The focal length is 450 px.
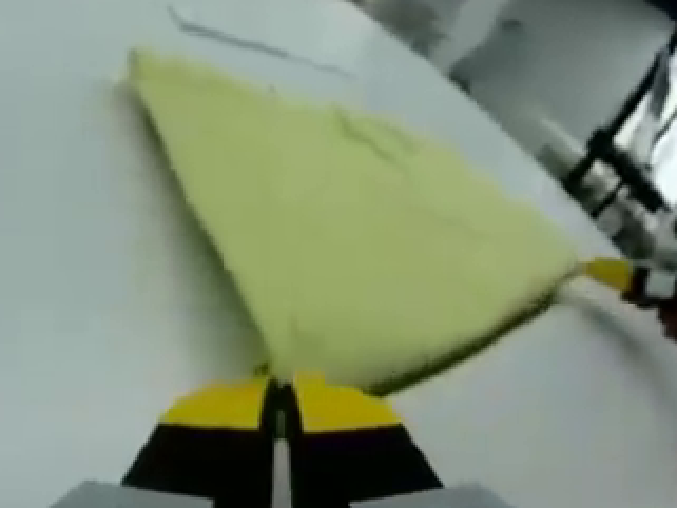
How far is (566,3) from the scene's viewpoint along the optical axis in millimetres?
3780

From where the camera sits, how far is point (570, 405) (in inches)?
9.95

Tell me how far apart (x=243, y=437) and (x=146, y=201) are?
123 mm

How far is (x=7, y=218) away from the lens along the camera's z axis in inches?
4.91

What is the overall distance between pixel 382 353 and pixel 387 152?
0.20 meters

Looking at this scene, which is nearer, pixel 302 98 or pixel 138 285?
pixel 138 285

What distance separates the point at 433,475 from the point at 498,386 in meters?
0.17

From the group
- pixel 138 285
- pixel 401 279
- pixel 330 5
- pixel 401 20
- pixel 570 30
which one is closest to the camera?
pixel 138 285

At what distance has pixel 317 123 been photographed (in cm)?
29.7

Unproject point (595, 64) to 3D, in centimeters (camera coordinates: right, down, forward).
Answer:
(270.0, -178.1, 372.1)

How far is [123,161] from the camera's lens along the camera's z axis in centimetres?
18.1

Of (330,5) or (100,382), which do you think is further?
(330,5)

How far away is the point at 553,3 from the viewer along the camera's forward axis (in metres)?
3.86

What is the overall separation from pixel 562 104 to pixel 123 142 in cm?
470.4

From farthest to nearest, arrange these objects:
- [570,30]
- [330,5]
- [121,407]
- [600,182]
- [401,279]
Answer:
1. [570,30]
2. [600,182]
3. [330,5]
4. [401,279]
5. [121,407]

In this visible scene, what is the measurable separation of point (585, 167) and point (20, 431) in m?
1.15

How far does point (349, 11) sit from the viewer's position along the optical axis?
0.95 metres

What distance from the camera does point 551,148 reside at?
2078mm

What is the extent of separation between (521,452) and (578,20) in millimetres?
4974

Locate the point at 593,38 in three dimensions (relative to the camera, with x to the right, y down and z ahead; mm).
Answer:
(2727, -2054, 3686)

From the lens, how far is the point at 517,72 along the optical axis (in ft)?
13.77

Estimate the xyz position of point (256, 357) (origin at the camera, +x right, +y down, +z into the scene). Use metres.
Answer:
(-0.028, 0.037, 0.155)
